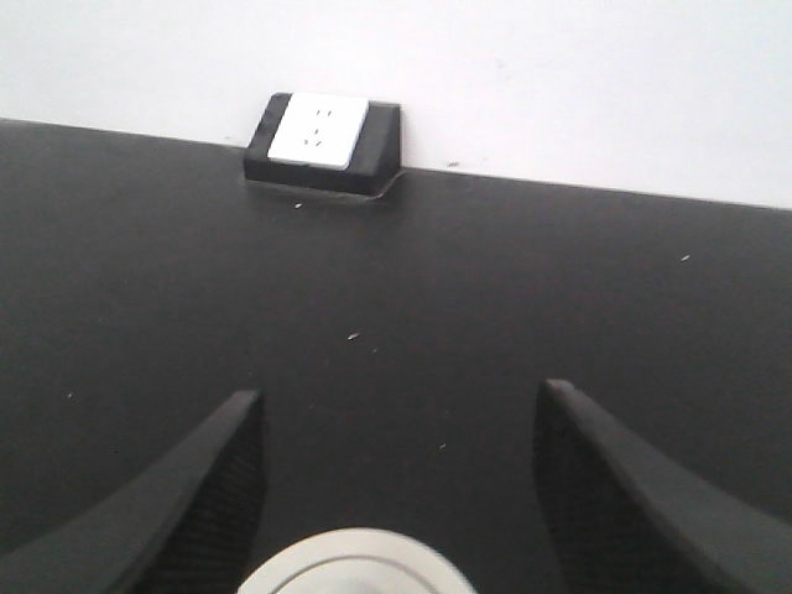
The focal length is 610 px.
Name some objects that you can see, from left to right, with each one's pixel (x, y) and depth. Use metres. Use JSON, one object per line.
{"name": "white round lid", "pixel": [347, 561], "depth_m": 0.183}
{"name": "black power outlet box", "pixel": [375, 161], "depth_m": 0.611}

